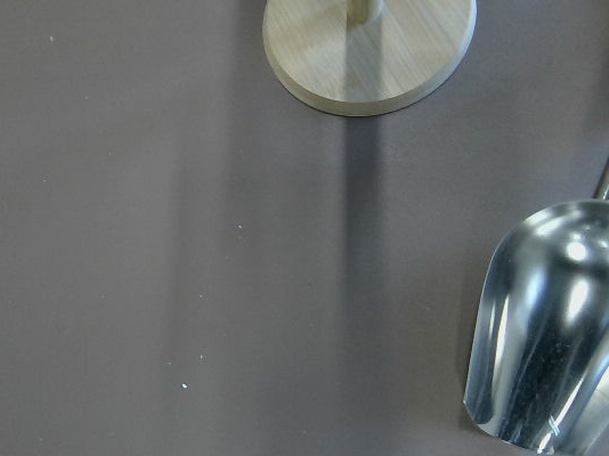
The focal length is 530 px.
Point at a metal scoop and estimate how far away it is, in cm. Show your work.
Pixel: (536, 392)
Edge pixels: (536, 213), (536, 452)
Size in the image = 452 - 213 = 239 px
Physical size: about 13.5 cm
Depth = focal length * physical size / size in the image = 530 * 13.5 / 239 = 29.9 cm
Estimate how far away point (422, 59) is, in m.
0.363
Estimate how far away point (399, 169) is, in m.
0.364
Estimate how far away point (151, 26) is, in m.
0.431
